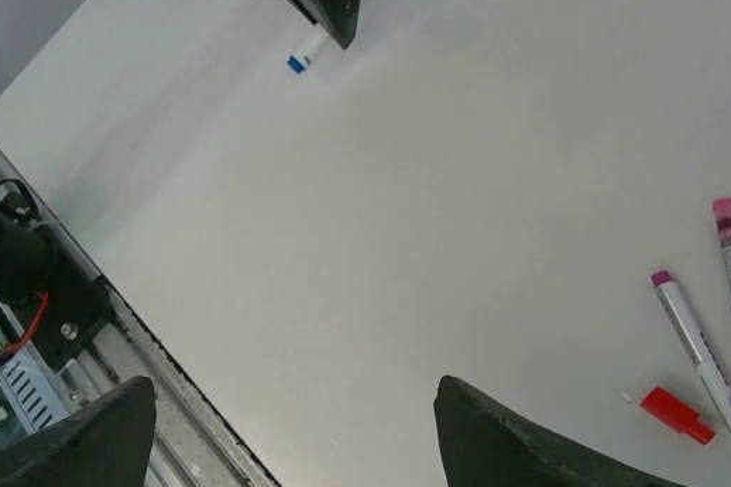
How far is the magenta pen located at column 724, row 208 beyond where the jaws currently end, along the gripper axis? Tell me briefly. Still 15.7 cm.
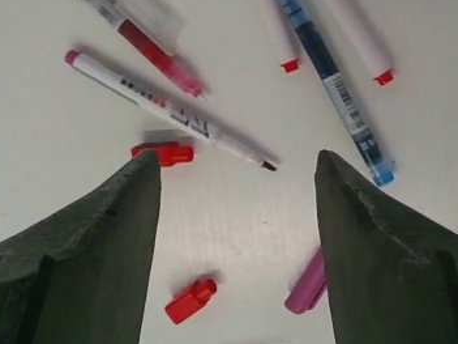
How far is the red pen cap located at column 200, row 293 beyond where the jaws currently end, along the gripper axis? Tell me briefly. Still 1.3 cm.
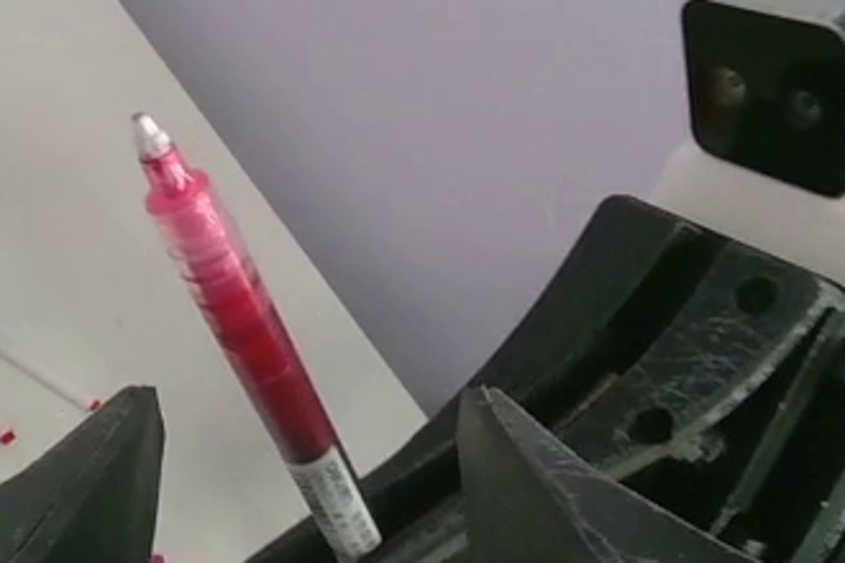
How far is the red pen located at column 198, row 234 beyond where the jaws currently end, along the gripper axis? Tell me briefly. Still 0.6 cm.
